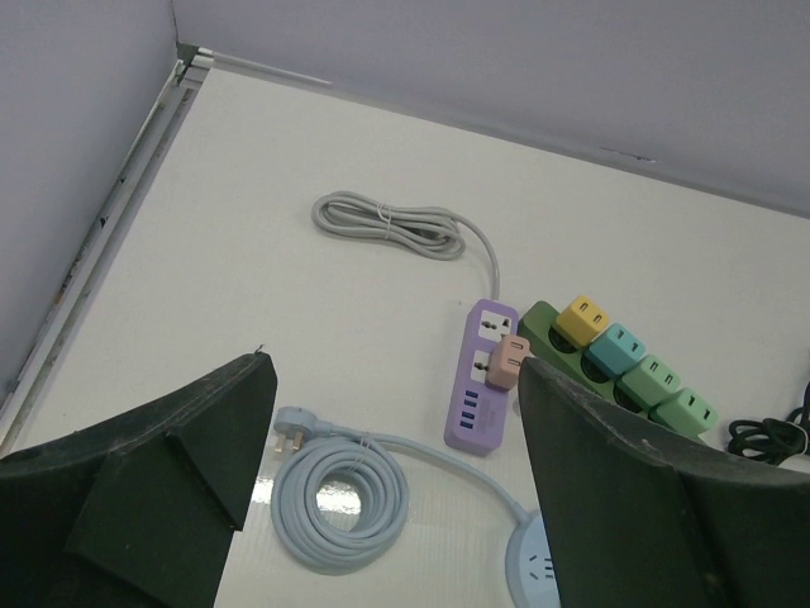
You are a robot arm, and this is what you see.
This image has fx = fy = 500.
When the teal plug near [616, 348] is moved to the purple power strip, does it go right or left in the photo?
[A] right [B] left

[B]

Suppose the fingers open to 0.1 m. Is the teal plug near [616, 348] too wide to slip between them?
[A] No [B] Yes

[A]

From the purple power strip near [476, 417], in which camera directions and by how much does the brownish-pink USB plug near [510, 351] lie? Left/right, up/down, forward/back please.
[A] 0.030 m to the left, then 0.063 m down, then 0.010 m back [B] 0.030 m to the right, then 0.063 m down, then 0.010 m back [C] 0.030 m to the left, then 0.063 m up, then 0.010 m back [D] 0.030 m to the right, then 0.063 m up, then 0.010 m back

[D]

